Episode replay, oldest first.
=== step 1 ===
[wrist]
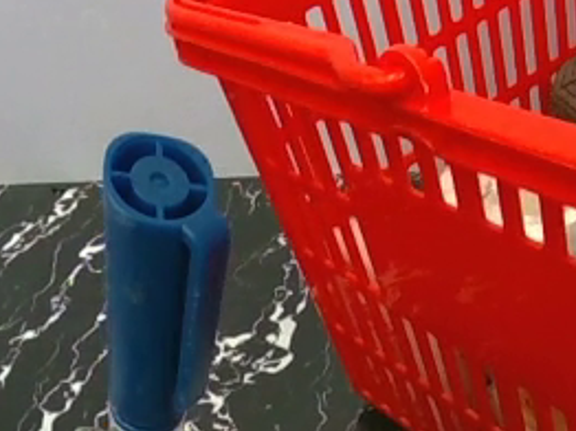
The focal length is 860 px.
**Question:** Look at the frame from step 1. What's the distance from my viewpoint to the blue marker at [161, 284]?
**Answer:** 9.2 centimetres

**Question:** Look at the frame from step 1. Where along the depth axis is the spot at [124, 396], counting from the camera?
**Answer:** 10.8 centimetres

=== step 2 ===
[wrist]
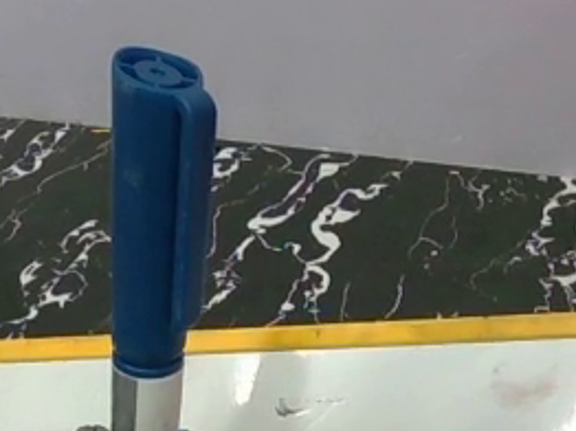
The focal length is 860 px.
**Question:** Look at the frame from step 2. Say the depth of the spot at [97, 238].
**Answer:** 55.7 centimetres

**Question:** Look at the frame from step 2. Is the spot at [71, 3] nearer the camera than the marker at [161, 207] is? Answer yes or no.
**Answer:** no

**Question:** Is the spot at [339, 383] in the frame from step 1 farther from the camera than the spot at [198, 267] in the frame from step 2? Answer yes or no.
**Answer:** yes

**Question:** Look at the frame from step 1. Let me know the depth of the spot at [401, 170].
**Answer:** 31.0 centimetres

